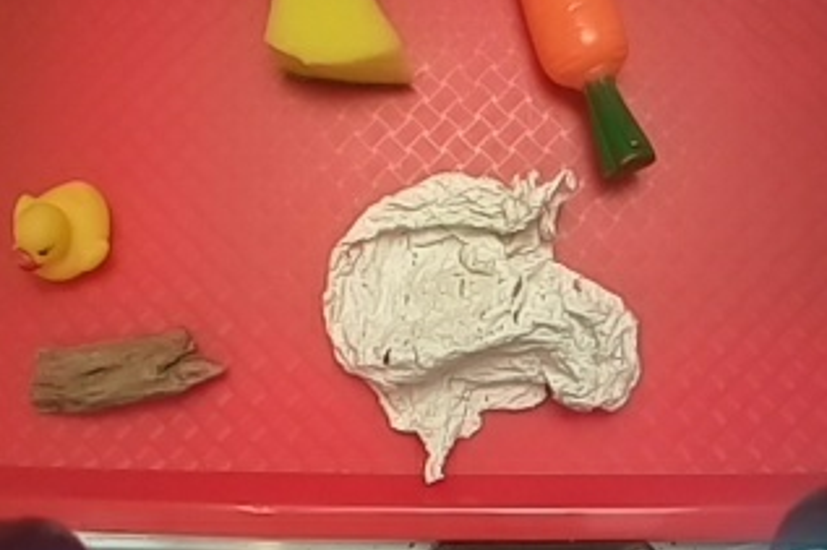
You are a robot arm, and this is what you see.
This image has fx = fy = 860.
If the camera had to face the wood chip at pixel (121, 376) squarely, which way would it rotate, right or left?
left

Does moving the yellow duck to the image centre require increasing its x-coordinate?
yes

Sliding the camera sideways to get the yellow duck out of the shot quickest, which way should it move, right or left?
right

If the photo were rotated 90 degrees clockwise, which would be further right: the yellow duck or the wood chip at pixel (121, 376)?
the yellow duck

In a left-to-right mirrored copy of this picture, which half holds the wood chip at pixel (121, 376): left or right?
right

